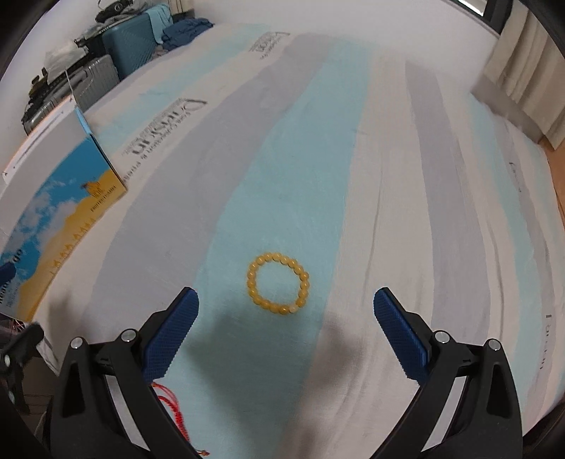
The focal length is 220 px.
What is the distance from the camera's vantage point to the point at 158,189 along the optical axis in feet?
0.896

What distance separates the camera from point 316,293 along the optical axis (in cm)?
22.5

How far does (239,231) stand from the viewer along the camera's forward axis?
0.255 meters

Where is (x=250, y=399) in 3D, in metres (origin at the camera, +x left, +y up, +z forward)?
(0.039, -0.172, 0.169)

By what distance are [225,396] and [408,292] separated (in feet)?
0.791

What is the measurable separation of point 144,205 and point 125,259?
82mm

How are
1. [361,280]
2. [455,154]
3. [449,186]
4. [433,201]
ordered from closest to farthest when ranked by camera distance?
1. [361,280]
2. [433,201]
3. [449,186]
4. [455,154]

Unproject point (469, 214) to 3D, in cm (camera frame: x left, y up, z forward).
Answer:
(-34.9, 3.1, 31.1)

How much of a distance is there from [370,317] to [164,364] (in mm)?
211

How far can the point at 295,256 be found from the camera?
0.245 meters

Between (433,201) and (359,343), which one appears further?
(433,201)

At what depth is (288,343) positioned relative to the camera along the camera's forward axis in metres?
0.200

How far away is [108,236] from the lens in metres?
0.230

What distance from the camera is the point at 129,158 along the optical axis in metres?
0.303

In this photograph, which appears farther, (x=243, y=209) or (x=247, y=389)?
(x=243, y=209)

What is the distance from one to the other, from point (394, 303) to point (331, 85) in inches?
21.88

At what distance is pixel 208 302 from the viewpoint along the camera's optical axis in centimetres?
21.2
